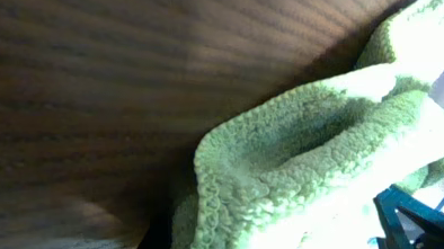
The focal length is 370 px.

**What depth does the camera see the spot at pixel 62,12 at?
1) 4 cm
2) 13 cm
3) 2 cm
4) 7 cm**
1)

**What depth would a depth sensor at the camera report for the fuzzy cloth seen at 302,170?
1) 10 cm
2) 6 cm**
1)

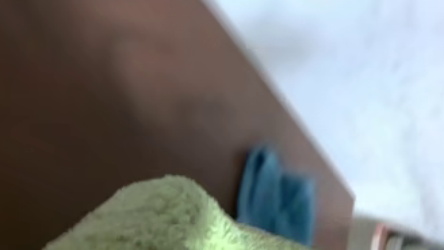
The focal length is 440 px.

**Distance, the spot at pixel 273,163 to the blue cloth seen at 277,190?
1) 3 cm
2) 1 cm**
1)

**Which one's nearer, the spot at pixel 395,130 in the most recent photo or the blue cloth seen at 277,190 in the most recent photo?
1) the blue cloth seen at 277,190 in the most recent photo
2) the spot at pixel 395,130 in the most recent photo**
1)

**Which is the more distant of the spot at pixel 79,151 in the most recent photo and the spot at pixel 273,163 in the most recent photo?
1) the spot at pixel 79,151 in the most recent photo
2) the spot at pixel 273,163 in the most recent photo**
2)

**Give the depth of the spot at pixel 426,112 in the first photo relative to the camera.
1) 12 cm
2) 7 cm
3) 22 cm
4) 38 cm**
1)

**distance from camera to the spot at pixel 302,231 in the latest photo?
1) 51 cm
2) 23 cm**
1)

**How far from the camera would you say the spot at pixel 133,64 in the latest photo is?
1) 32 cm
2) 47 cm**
1)

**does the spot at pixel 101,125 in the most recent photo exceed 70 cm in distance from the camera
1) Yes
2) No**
2)

